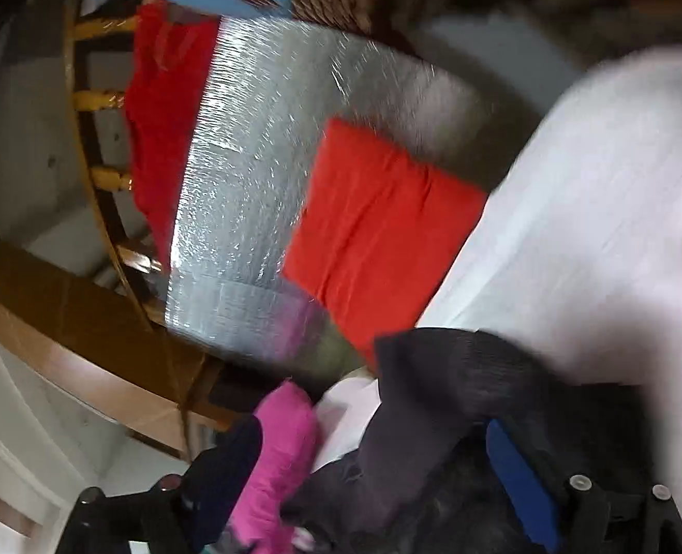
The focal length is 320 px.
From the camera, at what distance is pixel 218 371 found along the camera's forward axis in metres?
1.003

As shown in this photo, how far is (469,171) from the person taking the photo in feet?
2.077

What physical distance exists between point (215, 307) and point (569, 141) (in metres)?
0.914

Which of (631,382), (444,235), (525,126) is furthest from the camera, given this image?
(525,126)

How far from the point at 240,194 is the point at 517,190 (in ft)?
2.004

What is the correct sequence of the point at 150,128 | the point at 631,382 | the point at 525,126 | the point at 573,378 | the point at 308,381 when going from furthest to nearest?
the point at 308,381 > the point at 150,128 > the point at 525,126 > the point at 573,378 > the point at 631,382

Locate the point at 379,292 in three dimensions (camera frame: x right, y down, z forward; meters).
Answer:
(0.068, 0.026, 0.562)

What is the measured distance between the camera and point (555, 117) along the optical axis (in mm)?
274

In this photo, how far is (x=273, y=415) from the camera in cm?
54.2

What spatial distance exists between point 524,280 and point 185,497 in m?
0.286

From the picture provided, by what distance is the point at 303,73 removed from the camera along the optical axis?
0.565 meters

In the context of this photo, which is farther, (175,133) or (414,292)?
(175,133)

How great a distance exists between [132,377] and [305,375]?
2.004 feet

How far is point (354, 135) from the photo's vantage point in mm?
593

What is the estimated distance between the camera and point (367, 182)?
565mm

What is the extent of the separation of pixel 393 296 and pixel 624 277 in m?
0.411

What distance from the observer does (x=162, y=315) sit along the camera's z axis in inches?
40.48

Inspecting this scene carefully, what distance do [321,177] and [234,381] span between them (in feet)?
2.396

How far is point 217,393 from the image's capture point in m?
0.939

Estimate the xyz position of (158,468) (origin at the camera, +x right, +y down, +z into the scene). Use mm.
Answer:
(-2556, 2415, 3182)

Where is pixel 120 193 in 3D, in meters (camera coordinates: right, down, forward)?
(-0.783, -0.330, 0.907)

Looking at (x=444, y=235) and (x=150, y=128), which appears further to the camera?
(x=150, y=128)
